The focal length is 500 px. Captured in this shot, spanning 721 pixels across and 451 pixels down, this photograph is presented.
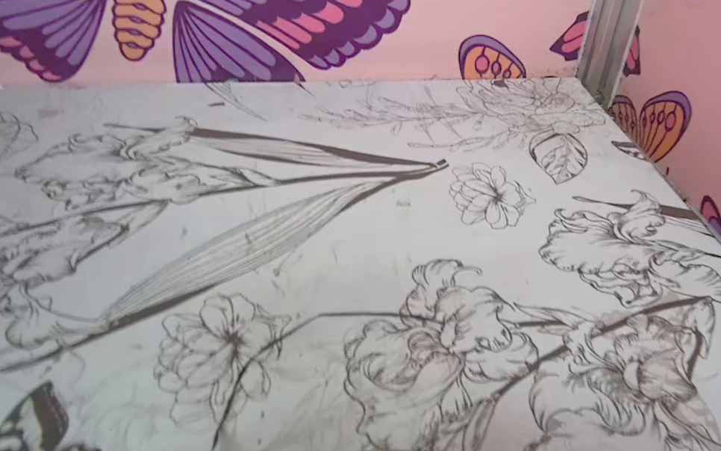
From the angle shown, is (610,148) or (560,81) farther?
(560,81)

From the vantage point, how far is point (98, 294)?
0.28 m

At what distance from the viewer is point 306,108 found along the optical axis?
15.95 inches

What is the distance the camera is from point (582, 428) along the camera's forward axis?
20.8 cm

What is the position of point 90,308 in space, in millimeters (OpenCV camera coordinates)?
(-119, 36, 273)

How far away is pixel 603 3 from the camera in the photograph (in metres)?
0.44

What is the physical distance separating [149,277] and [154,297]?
14 millimetres

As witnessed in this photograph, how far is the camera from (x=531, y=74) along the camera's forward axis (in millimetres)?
492

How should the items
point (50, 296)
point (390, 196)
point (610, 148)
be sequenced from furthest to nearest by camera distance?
point (610, 148)
point (390, 196)
point (50, 296)

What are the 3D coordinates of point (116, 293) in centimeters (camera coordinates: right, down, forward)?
(-11.1, 3.0, 27.9)

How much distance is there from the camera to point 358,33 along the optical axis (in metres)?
0.46

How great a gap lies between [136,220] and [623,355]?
271 millimetres

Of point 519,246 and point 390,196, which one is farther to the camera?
point 390,196

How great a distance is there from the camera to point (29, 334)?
0.26 m

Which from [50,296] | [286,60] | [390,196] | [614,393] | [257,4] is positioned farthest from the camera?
[286,60]

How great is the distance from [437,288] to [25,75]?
1.223ft

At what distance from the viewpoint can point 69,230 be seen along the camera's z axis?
12.31 inches

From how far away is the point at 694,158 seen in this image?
37.5 cm

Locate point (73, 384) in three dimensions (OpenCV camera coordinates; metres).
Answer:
(-0.112, 0.061, 0.244)

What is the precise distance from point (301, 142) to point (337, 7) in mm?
138

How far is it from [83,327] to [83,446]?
0.189ft

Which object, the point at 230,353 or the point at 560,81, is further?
the point at 560,81

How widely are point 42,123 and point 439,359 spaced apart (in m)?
0.31
